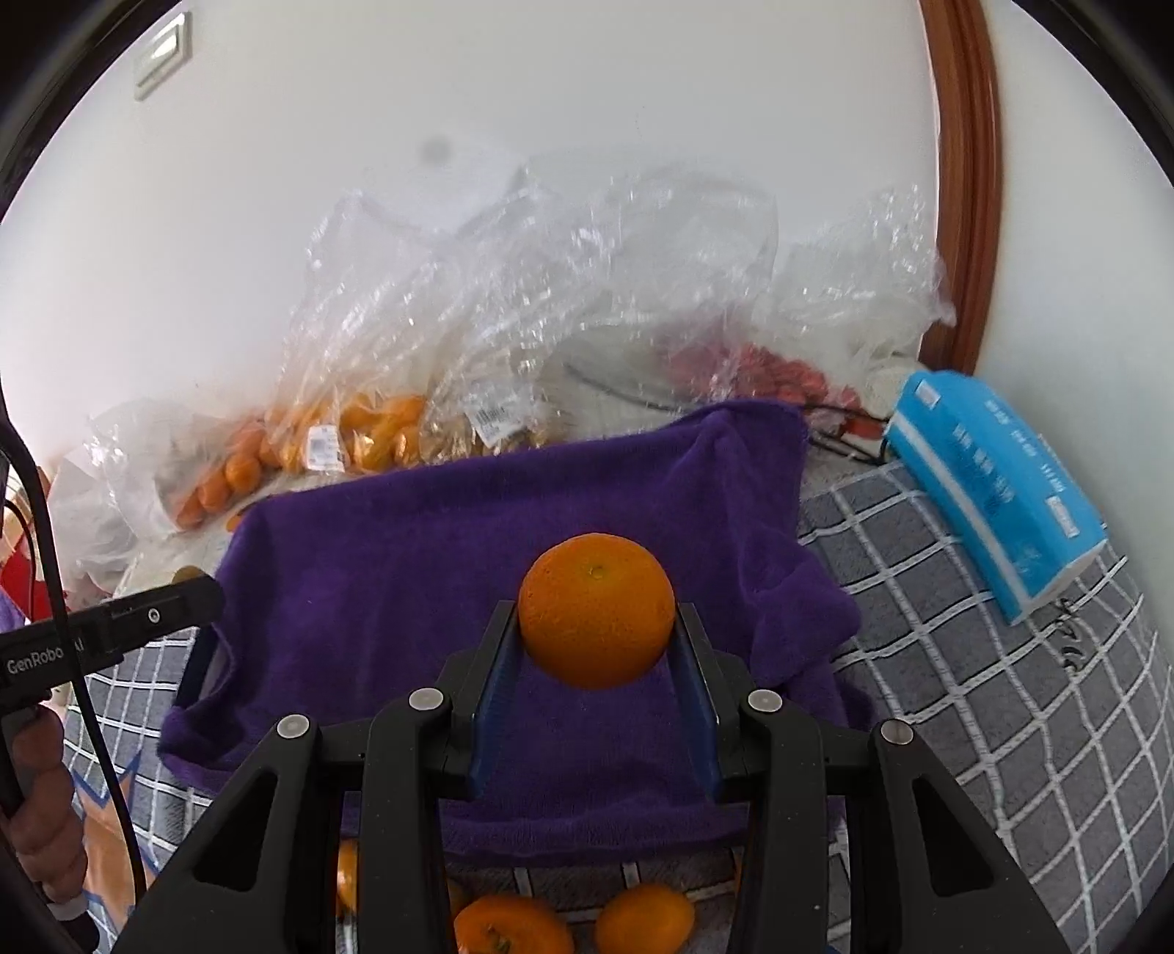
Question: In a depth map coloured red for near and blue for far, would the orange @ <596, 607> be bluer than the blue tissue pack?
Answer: no

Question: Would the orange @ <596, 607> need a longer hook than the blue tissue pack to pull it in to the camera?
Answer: no

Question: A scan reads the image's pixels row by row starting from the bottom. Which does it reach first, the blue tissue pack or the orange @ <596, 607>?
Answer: the orange

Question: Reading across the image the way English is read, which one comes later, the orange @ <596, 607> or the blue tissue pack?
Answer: the blue tissue pack

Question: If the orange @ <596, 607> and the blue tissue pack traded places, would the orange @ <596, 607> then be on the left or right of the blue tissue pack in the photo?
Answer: right

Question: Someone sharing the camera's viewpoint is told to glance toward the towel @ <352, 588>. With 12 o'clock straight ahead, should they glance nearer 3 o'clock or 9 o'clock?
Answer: 9 o'clock

